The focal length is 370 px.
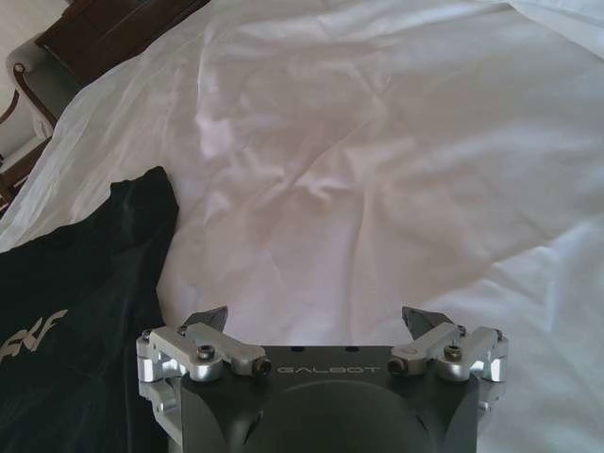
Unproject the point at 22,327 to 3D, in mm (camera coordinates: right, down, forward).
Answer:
(-362, 127, 480)

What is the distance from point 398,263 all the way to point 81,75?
3200mm

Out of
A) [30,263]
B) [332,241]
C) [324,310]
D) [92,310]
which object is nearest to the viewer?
[324,310]

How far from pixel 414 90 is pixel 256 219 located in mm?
195

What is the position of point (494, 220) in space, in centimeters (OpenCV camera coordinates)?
(11.8, -0.6, 22.0)

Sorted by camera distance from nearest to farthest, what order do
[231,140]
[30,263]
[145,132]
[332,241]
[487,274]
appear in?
[487,274], [332,241], [231,140], [30,263], [145,132]

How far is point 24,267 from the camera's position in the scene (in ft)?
1.750

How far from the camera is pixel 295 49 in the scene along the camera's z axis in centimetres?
56.7

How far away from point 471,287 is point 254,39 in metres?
0.636

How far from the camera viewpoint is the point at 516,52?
30.4cm

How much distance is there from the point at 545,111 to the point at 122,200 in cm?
51.4

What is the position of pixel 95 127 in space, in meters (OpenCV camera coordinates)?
(-0.514, -0.259, 0.931)

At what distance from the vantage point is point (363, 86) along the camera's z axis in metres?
0.410

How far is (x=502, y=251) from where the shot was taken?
0.209 meters

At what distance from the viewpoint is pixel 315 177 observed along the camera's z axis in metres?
0.345

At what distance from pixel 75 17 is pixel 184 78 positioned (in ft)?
7.845

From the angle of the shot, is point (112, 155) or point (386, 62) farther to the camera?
point (112, 155)

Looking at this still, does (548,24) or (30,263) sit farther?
(30,263)

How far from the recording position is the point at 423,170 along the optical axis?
0.269 meters

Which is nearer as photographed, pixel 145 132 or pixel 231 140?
pixel 231 140

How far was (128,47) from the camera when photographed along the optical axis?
2645 millimetres

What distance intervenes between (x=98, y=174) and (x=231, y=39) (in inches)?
14.61

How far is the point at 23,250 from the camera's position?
548 mm
